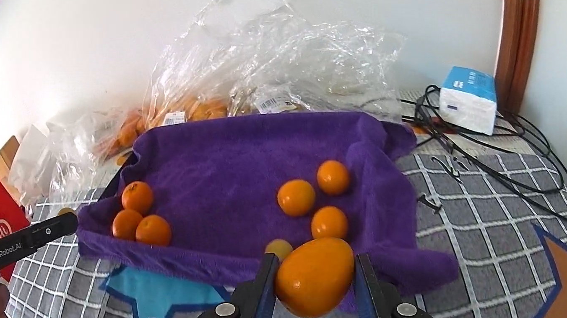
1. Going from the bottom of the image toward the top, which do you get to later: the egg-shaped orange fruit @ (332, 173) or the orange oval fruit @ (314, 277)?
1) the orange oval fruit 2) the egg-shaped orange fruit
2
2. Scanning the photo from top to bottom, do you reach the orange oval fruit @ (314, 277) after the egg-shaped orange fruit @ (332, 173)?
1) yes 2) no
1
